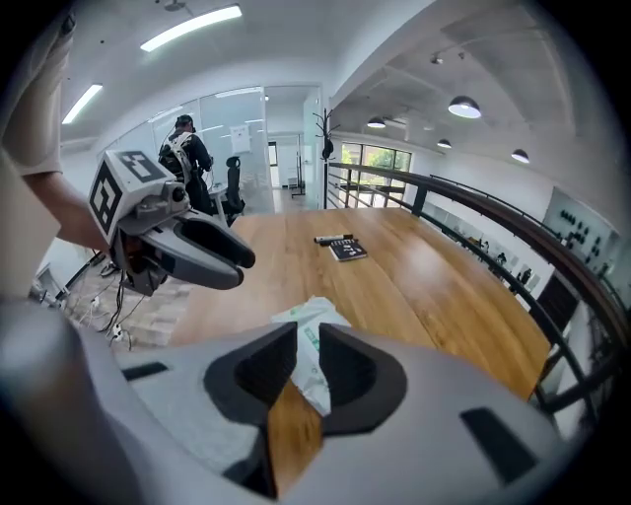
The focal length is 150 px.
Out of pixel [279, 386] and the pack at pixel [312, 331], which one is the farther away? Answer in a sentence.
Of pixel [279, 386] and the pack at pixel [312, 331], the one sitting further away is the pack at pixel [312, 331].
Out of pixel [280, 365] and pixel [293, 208], which one is the farther away? Answer in a sentence.
Of pixel [280, 365] and pixel [293, 208], the one sitting further away is pixel [293, 208].
Out of pixel [349, 152] and pixel [251, 130], which one is the farther away? Answer in a sentence.
Of pixel [349, 152] and pixel [251, 130], the one sitting further away is pixel [349, 152].
Out of pixel [294, 159] and pixel [211, 182], which one is the farther away? Answer in a sentence.
Of pixel [294, 159] and pixel [211, 182], the one sitting further away is pixel [294, 159].
Calculate the distance from the pack at pixel [312, 331] to pixel [211, 182]. Answer in a sentence.
As the crow flies, the pack at pixel [312, 331] to pixel [211, 182] is 9.8 feet.
